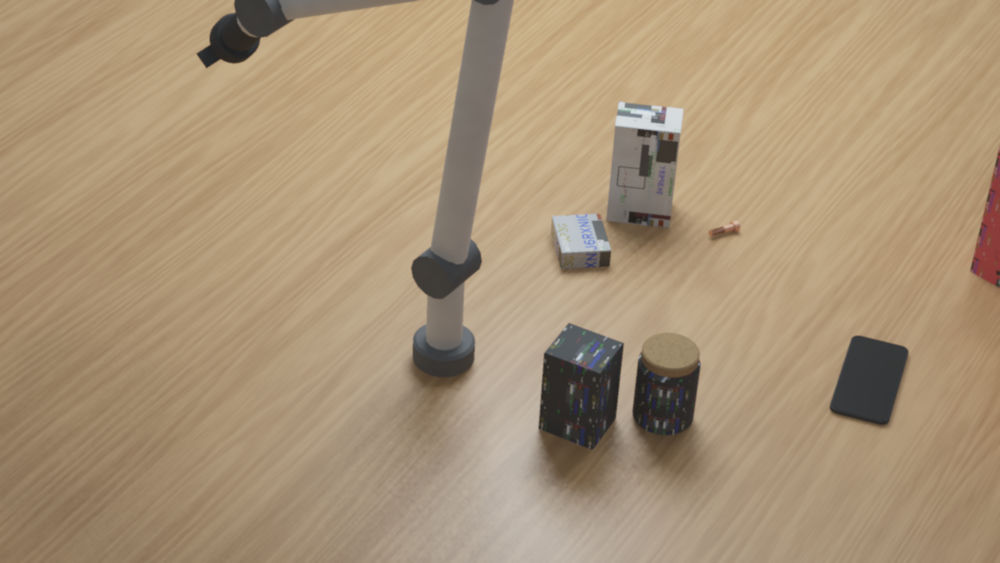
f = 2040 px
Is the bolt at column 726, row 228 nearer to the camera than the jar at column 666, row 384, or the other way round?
The jar
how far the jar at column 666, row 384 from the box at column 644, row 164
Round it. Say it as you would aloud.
Forty-four centimetres
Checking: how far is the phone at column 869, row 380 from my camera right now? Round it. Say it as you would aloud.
Two hundred sixty-four centimetres
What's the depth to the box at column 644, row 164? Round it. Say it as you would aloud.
Two hundred eighty-three centimetres
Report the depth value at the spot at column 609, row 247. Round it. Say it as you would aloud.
Two hundred eighty centimetres
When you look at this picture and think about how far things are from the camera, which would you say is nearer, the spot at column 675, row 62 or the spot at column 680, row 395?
The spot at column 680, row 395
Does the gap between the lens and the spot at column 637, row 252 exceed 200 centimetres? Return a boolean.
True
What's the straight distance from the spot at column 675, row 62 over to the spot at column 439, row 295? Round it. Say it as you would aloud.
Eighty-six centimetres
